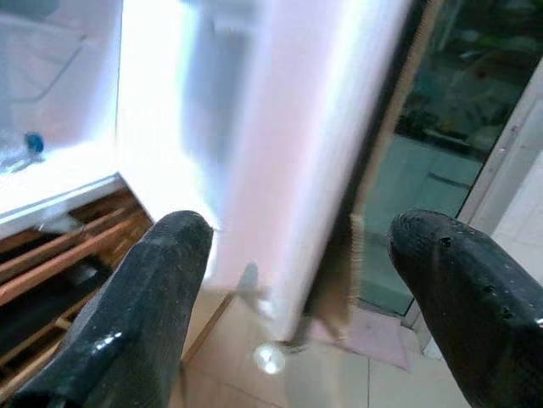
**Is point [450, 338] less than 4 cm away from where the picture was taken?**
nope

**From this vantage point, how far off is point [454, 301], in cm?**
7.3 cm or so.

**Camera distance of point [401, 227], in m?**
I'd say 0.093 m.

